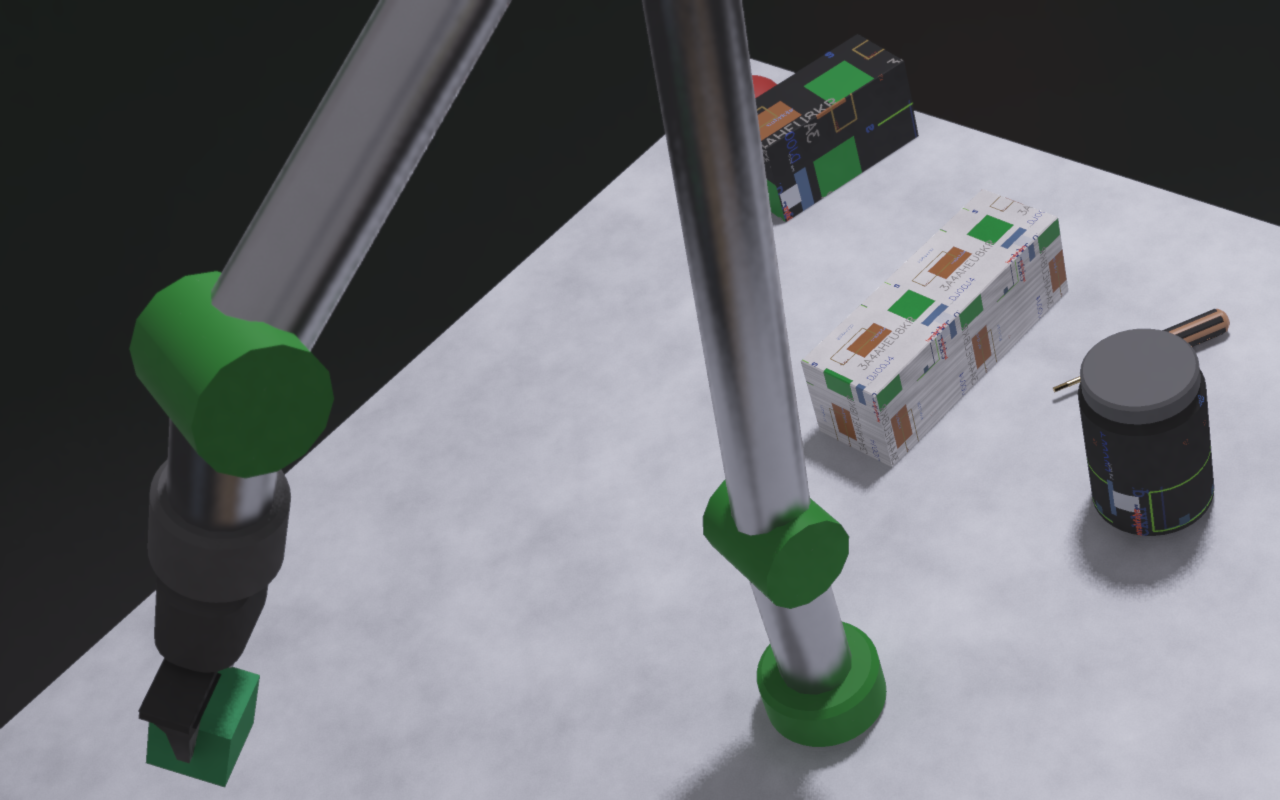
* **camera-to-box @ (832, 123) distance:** 1.49 m
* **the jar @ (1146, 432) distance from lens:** 1.15 m
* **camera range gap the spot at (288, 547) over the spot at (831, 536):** 0.34 m
